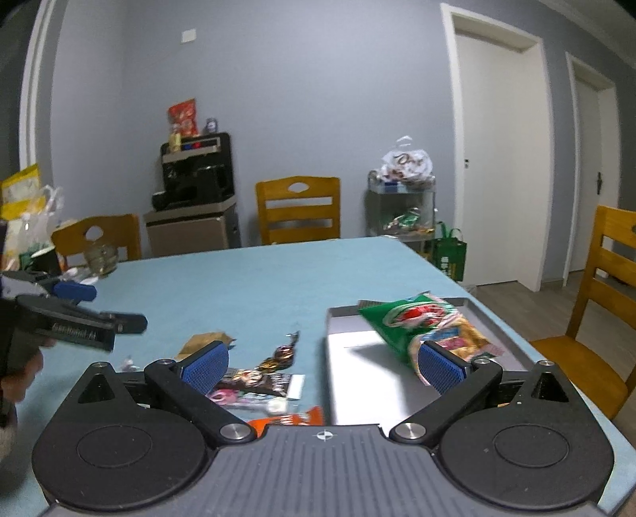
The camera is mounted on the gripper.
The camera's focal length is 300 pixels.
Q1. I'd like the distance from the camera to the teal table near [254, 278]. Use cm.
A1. about 58.0 cm

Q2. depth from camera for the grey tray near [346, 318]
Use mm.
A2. about 372 mm

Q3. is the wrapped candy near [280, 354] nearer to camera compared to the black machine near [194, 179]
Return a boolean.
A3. true

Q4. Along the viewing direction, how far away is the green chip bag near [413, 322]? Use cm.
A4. about 28.1 cm

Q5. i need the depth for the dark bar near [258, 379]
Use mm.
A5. about 285 mm

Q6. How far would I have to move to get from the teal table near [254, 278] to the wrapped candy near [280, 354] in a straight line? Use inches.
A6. about 11.1 in

